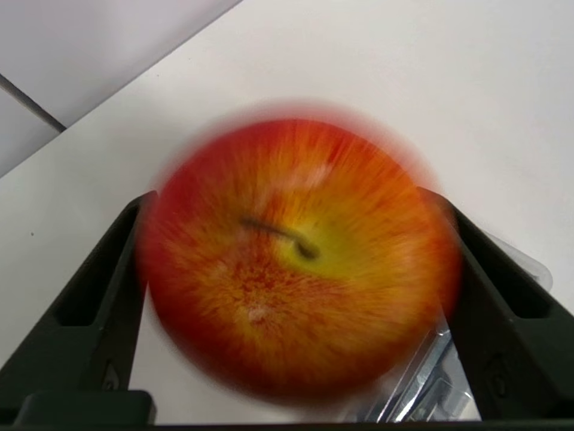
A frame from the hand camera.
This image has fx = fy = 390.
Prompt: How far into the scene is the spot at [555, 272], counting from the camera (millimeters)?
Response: roughly 160 mm

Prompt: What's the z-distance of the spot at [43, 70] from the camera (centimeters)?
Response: roughly 16.4 cm

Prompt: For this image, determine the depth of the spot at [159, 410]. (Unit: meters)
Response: roughly 0.152 m

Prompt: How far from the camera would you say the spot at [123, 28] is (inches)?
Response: roughly 6.9 in

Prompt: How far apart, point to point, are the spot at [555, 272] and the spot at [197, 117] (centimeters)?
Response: roughly 17.2 cm

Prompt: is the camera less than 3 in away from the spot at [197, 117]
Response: nope

